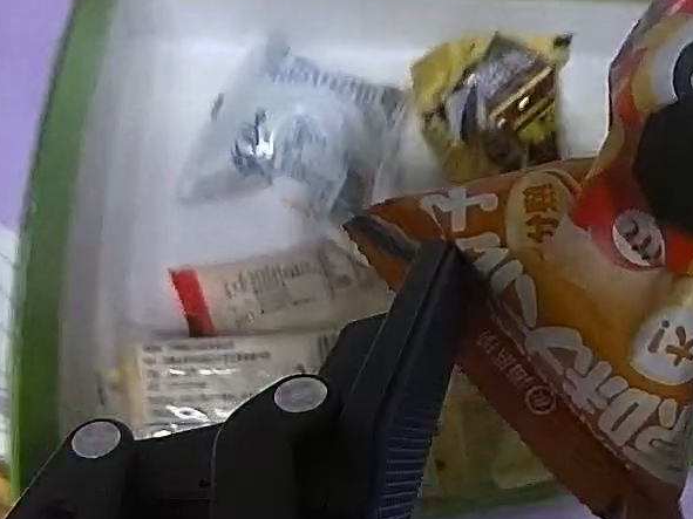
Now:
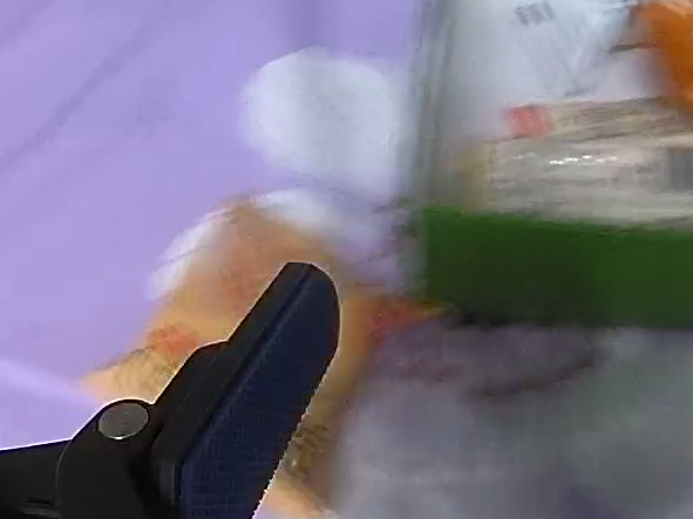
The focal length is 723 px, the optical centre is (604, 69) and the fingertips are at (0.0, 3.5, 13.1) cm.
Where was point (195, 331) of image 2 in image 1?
out of view
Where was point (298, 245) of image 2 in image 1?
out of view
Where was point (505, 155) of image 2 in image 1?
[157, 365]
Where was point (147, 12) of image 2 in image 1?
out of view
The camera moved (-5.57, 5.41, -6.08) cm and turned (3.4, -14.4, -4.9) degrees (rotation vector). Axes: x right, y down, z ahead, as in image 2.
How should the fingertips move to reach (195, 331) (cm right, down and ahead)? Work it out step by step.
In image 1: out of view, so can't triangulate
Depth ≈ 17.4 cm
Right of the camera ≈ -11.8 cm
Down from the camera ≈ 7.5 cm
Offset = (right, down, depth) - fingertips = (-11.8, 7.5, 17.4) - (0.0, 3.5, 13.1) = (-11.8, 4.0, 4.3) cm
Between the fingers? no
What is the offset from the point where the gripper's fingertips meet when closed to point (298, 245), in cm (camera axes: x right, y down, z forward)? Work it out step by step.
In image 1: out of view, so can't triangulate
Depth ≈ 21.8 cm
Right of the camera ≈ -10.1 cm
Down from the camera ≈ 5.8 cm
Offset = (right, down, depth) - fingertips = (-10.1, 5.8, 21.8) - (0.0, 3.5, 13.1) = (-10.1, 2.3, 8.7) cm
Between the fingers? no
